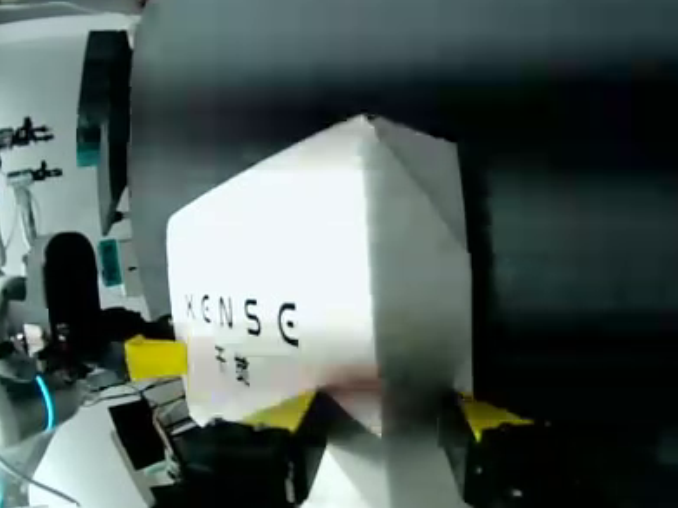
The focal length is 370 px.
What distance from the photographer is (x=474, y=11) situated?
0.319 ft

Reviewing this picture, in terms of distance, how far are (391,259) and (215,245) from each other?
10.2 cm

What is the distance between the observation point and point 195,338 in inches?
7.77

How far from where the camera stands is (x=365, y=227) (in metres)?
0.09

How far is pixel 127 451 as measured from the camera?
1.41 meters

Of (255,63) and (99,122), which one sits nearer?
(255,63)

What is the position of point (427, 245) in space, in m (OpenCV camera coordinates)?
(0.024, -0.002, 0.097)

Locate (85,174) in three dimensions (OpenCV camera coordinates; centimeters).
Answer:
(-210.3, -64.1, 241.0)

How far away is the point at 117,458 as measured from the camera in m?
2.39

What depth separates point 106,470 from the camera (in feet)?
7.52

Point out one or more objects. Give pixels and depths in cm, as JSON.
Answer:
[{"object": "box", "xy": [339, 280], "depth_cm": 9.6}]

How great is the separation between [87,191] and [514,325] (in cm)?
318.6

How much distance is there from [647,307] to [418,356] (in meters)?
0.07

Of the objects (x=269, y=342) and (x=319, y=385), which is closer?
(x=319, y=385)

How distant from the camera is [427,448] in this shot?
0.10 meters

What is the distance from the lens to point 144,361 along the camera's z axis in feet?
0.64

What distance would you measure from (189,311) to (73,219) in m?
2.98

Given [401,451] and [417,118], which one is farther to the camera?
[417,118]
